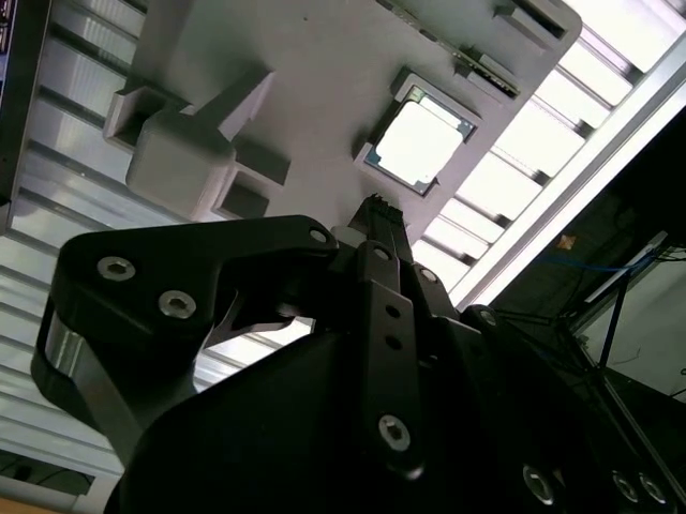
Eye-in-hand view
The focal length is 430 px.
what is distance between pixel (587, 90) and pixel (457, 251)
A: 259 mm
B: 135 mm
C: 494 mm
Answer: B: 135 mm
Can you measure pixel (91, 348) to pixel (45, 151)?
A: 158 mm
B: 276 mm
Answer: B: 276 mm
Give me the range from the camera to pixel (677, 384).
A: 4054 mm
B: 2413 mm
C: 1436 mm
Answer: C: 1436 mm
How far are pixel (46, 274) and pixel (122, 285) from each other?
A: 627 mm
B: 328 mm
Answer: B: 328 mm
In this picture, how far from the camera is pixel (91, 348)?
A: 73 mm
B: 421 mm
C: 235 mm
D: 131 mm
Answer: A: 73 mm
